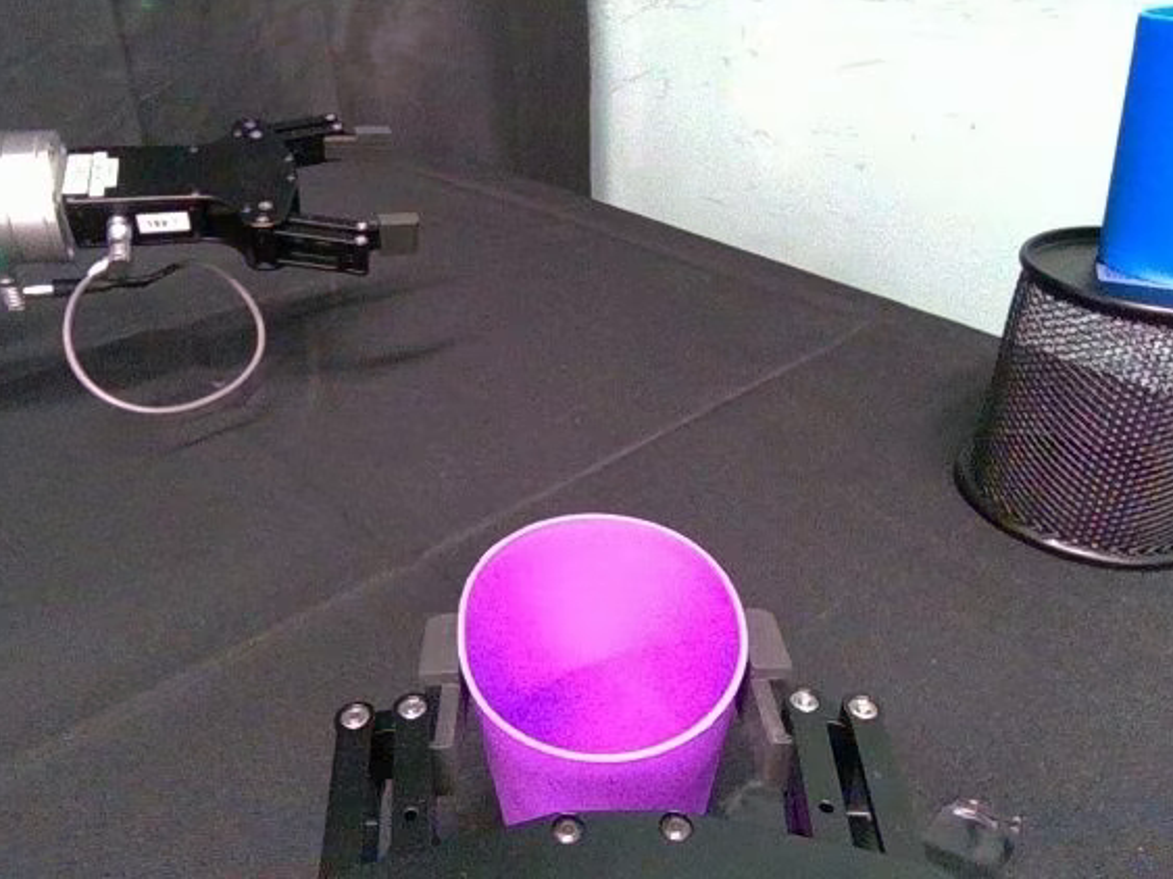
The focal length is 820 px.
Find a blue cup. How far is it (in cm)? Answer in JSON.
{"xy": [1155, 232], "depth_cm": 26.8}
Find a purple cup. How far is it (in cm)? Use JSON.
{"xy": [599, 619], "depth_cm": 17.4}
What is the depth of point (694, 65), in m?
0.916
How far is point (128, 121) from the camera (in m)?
0.718
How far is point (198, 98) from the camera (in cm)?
74.4
